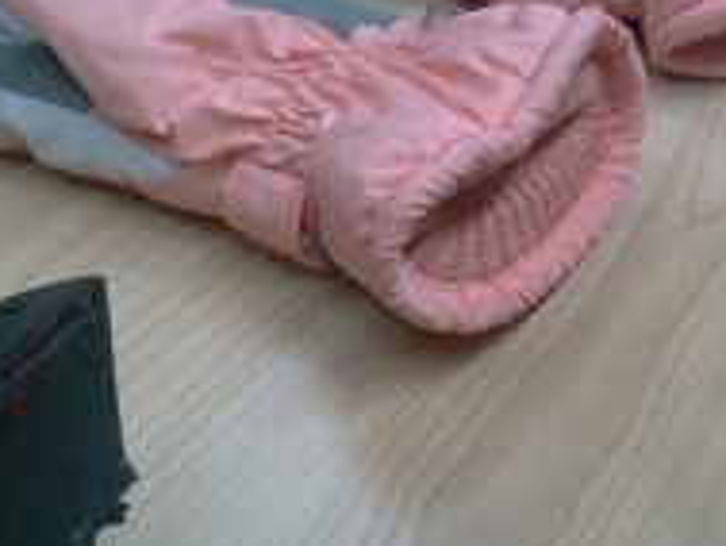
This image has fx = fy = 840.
| point (439, 459) vs point (40, 447) farther | point (439, 459) |
| point (324, 436) z distance from camera | 158 millimeters |
| point (121, 90) camera distance | 189 millimeters |
| camera depth of point (501, 278) | 173 millimeters |
| range to point (86, 167) | 211 millimeters |
| point (716, 124) depth from viewpoint | 241 millimeters |
